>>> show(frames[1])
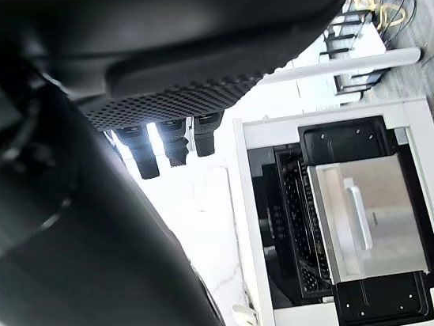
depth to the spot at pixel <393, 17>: 0.912 m
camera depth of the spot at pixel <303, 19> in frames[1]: 0.055 m
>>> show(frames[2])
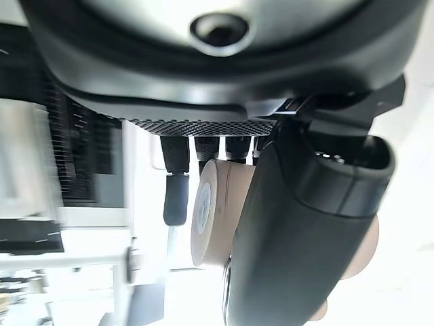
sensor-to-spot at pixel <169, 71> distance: 0.051 m
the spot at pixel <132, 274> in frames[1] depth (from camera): 0.057 m
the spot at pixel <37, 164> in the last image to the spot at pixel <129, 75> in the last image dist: 0.562 m
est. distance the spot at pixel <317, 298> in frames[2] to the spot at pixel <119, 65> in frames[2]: 0.099 m
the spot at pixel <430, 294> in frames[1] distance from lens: 0.628 m
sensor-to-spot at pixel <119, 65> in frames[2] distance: 0.049 m
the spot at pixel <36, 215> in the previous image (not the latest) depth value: 0.043 m
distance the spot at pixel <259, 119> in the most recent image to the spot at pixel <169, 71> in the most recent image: 0.039 m
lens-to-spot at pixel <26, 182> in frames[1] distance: 0.042 m
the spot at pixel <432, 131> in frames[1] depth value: 0.707 m
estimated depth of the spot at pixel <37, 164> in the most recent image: 0.454 m
